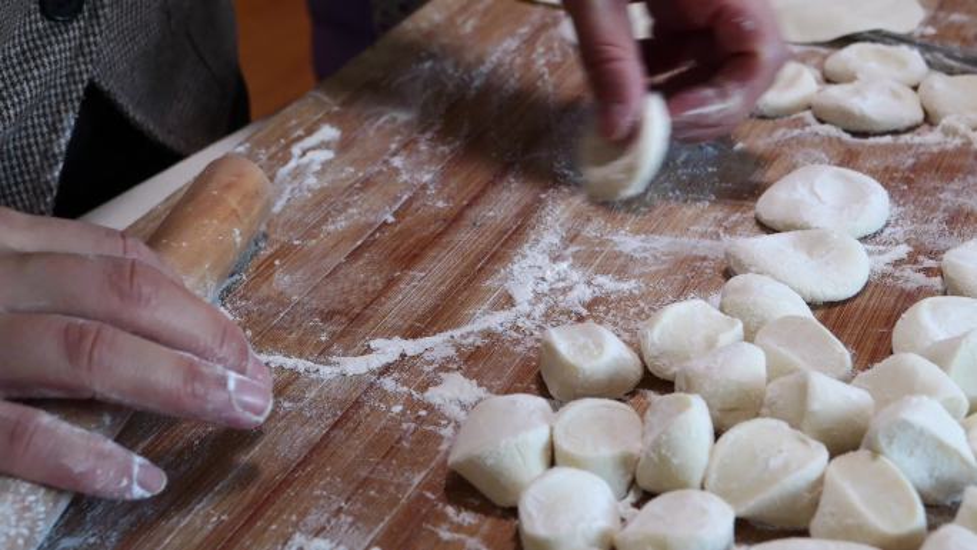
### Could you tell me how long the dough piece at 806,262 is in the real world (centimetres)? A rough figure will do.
about 4 cm

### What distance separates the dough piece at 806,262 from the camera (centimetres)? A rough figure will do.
about 54 cm

